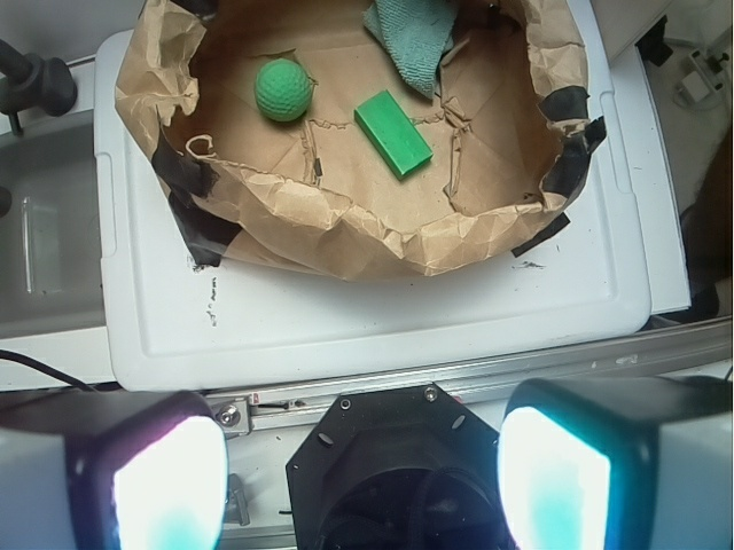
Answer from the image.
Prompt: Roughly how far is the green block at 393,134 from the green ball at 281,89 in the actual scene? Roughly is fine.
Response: 9 cm.

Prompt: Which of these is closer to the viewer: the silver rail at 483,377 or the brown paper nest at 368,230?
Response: The brown paper nest.

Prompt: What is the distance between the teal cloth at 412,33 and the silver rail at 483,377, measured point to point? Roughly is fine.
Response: 25 cm.

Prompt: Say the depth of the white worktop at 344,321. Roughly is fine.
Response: 28 cm.

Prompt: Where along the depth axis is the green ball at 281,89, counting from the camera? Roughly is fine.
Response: 26 cm.

